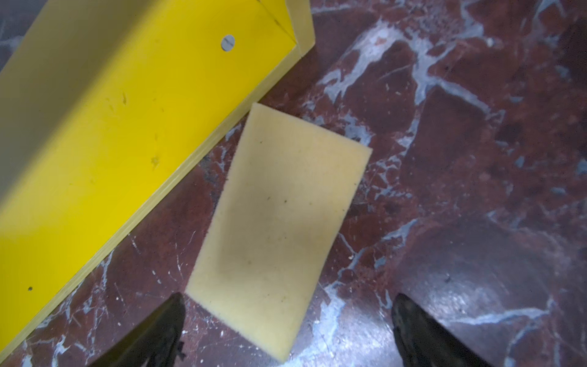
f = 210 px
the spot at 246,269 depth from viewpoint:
106 mm
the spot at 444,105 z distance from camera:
111 mm
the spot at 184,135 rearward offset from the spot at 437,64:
27 mm
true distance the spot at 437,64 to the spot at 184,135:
157 mm
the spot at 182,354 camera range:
149 mm
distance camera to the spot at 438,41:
113 mm
